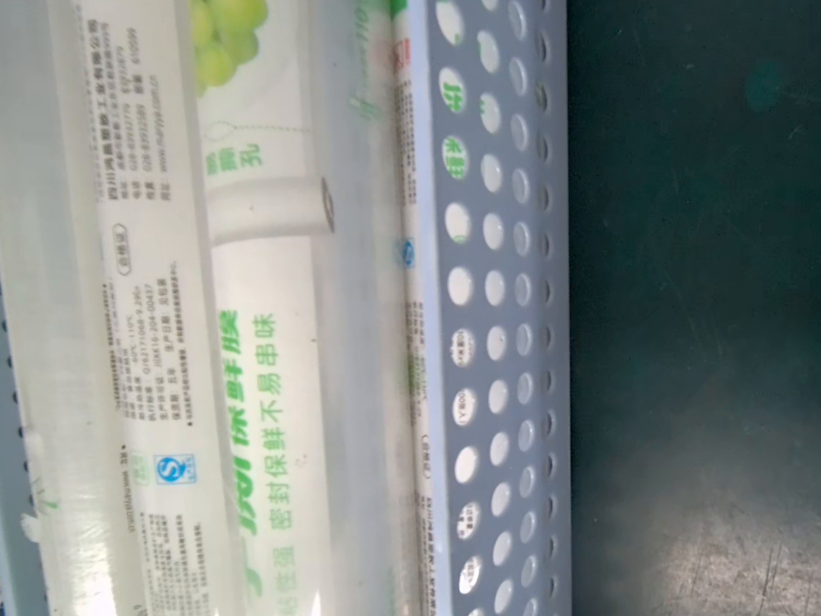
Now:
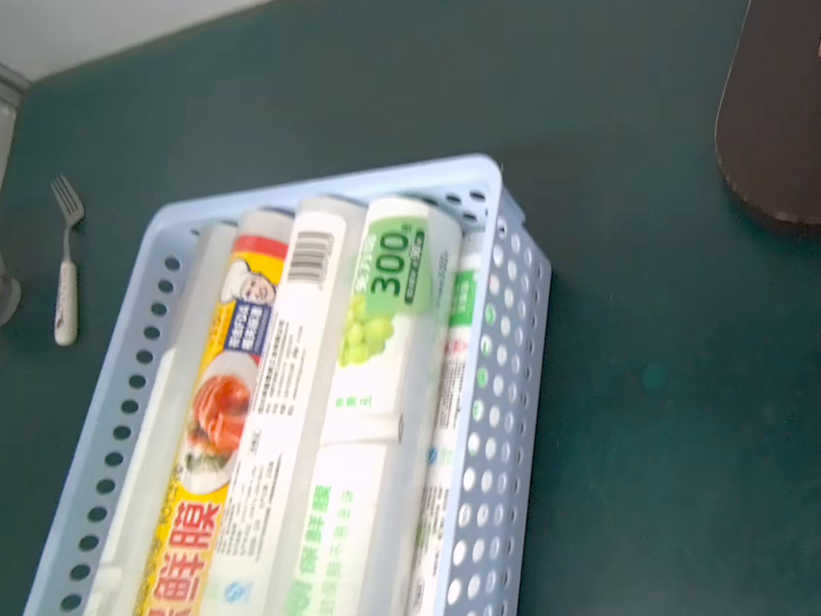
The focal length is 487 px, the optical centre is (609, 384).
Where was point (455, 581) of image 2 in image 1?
[466, 448]
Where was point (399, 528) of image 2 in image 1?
[373, 367]
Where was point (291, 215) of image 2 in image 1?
out of view
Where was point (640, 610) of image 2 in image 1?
[743, 458]
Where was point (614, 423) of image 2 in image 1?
[696, 177]
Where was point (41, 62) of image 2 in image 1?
out of view
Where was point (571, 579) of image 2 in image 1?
[640, 417]
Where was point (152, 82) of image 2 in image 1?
out of view
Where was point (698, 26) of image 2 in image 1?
out of view
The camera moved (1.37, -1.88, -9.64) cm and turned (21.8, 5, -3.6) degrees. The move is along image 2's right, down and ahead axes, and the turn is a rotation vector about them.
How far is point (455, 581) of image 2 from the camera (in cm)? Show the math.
In image 1: (466, 448)
Lens distortion: small, but non-square pixels can throw off triangulation
Depth by eye ≈ 20.9 cm
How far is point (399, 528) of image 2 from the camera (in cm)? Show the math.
In image 1: (373, 367)
Lens distortion: small, but non-square pixels can throw off triangulation
Depth by eye ≈ 23.2 cm
